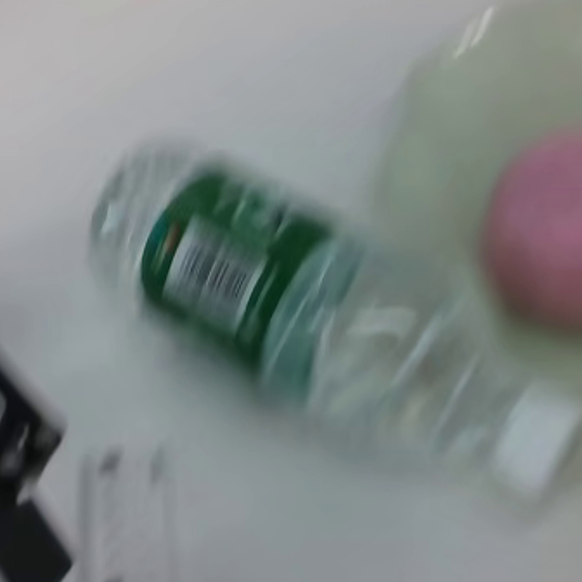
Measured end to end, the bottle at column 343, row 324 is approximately 180 mm.
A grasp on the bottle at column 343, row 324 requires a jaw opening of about 59 mm.
